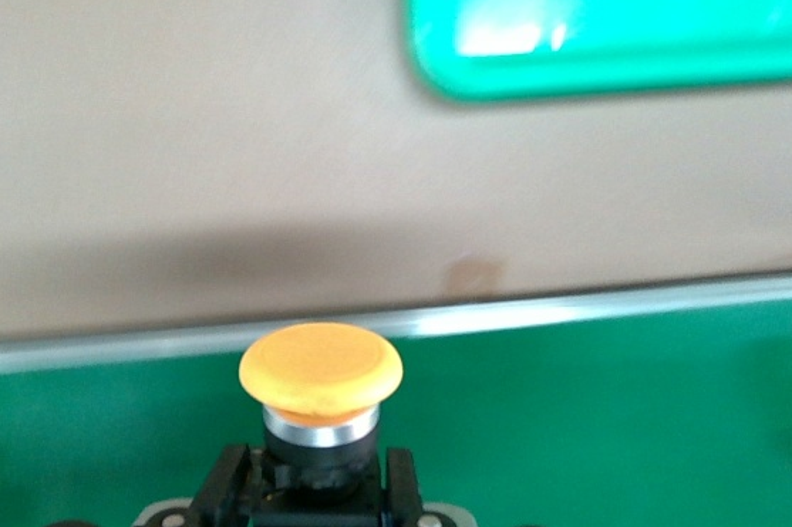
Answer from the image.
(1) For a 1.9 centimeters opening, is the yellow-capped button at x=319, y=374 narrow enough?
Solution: no
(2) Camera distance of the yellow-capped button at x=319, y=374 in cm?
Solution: around 13.5 centimeters
